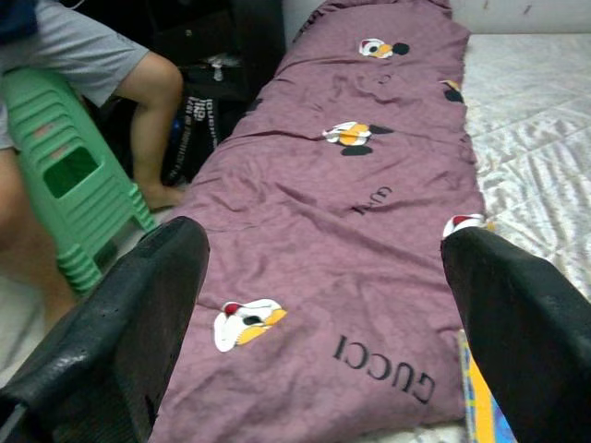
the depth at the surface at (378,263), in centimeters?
around 47.7 centimeters
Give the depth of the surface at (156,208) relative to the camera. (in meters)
around 1.219 meters
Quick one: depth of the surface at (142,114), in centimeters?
around 101.3 centimeters
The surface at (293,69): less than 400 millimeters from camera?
no
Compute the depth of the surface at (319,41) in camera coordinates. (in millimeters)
around 1093 millimeters
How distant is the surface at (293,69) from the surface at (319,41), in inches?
around 6.4 inches
